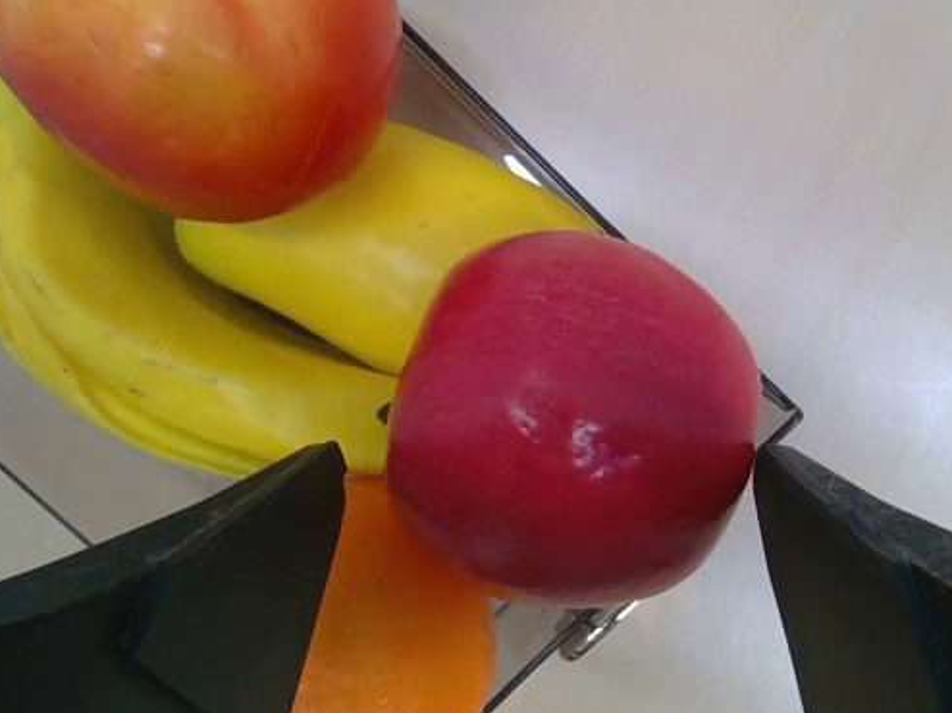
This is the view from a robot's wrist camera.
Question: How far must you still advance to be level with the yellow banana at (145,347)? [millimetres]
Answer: 40 millimetres

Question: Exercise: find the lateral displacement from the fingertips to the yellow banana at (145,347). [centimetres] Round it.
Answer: left 10 centimetres

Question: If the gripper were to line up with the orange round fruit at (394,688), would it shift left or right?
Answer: left

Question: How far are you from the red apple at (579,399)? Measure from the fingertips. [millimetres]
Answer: 22 millimetres

